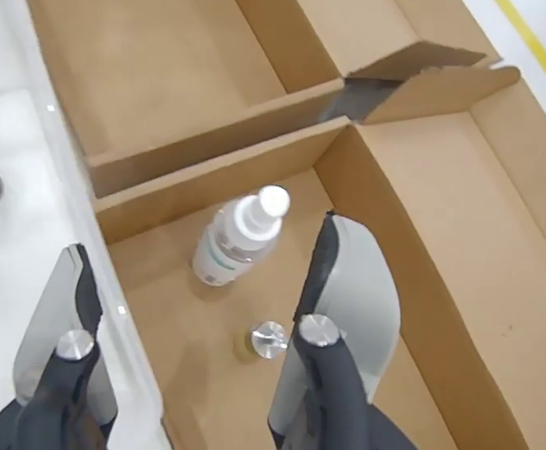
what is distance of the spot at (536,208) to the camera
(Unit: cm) 42.5 cm.
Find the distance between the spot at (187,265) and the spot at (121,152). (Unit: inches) 4.0 in.
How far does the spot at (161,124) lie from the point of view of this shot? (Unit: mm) 333 mm.
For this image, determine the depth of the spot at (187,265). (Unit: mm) 304 mm.
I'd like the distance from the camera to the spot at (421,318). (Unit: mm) 319 mm.
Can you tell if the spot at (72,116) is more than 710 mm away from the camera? No.
